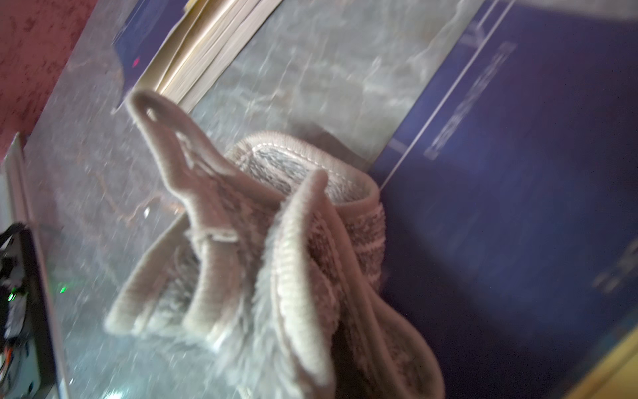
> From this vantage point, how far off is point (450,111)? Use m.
0.099 m
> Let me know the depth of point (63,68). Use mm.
354 mm
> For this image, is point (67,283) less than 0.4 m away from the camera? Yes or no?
Yes
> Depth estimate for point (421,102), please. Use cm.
10.5 cm
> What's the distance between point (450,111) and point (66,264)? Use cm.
36.5 cm
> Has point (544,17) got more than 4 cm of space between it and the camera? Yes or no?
Yes
